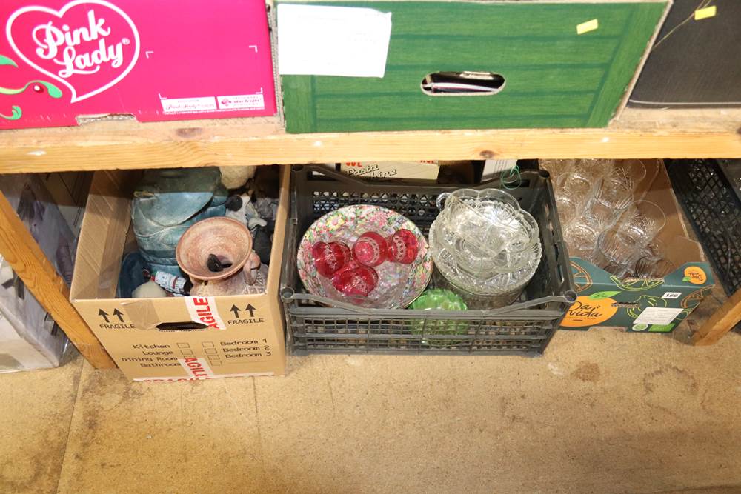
Q1. How long is the grey plastic crate seen at (421, 325), as best you can tell?
A. 4 feet B. 12 feet C. 2 feet D. 6 feet
A1. C

Q2. Need depth of the grey plastic crate seen at (421, 325) from the camera.
A. 4 feet B. 3 feet C. 6 feet
A2. C

Q3. need width of the green cardboard box seen at (645, 292)
A. 3 feet B. 2 feet C. 1 foot
A3. C

